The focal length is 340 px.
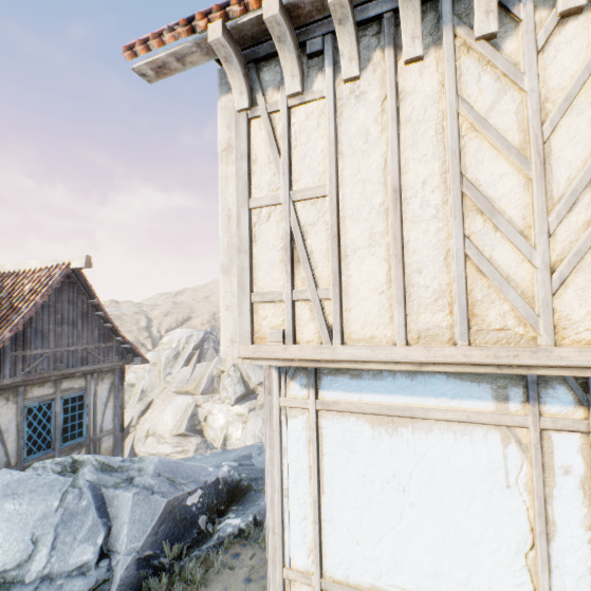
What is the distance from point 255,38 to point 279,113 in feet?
2.20

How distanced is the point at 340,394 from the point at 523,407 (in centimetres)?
162

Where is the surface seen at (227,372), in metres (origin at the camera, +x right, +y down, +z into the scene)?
(-6.71, 7.81, 34.37)

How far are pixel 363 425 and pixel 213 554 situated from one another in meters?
4.77

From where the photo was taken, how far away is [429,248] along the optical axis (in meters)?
2.59

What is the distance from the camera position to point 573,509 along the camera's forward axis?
2578 mm

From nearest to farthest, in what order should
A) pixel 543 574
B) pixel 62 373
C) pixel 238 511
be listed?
pixel 543 574 → pixel 238 511 → pixel 62 373

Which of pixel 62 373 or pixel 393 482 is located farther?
pixel 62 373

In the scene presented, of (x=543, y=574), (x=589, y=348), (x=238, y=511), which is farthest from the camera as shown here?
(x=238, y=511)

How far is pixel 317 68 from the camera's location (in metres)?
3.08

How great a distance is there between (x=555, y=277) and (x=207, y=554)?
276 inches

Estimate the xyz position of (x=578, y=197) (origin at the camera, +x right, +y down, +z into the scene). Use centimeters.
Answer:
(192, -66, 220)

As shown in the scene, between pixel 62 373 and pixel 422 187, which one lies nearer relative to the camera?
pixel 422 187

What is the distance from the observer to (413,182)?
2.67 meters

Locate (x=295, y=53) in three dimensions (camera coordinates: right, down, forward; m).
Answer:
(0.01, -2.11, 2.98)

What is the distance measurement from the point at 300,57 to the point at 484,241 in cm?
230

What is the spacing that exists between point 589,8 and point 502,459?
3409mm

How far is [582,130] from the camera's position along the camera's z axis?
2211mm

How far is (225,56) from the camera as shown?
123 inches

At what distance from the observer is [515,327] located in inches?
91.4

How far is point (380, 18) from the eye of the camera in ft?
9.32

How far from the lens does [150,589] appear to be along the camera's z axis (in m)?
5.60
